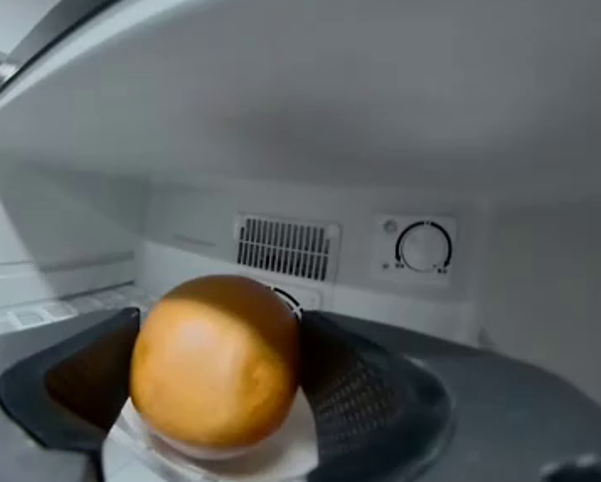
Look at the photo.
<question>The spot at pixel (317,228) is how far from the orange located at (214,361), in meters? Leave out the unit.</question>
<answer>0.171</answer>
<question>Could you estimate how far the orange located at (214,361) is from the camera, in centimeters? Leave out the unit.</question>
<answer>7.0</answer>
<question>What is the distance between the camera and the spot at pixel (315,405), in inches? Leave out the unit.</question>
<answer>3.6</answer>
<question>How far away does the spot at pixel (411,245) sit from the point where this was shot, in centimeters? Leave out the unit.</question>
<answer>21.3</answer>
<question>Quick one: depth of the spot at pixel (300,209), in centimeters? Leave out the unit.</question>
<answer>23.2</answer>
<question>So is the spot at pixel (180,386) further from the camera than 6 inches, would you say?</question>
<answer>No.</answer>
